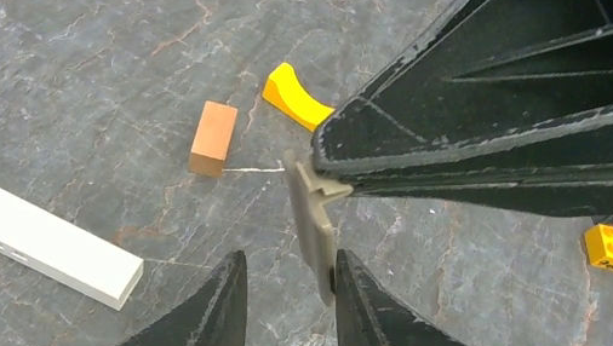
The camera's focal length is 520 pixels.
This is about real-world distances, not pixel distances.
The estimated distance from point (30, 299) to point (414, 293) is 0.255 m.
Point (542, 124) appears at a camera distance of 0.108 m.
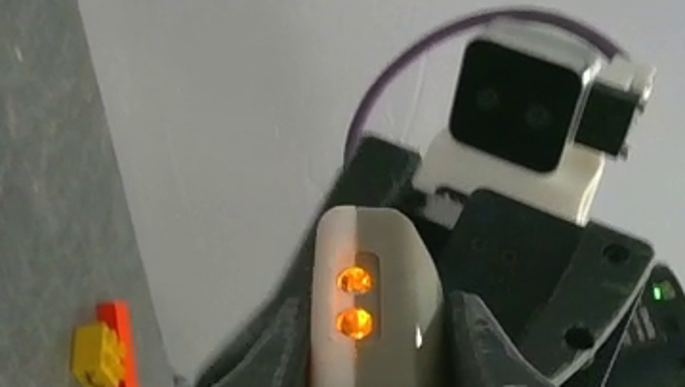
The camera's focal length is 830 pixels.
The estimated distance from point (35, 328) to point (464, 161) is 0.307 m.
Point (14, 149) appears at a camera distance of 0.495 m.
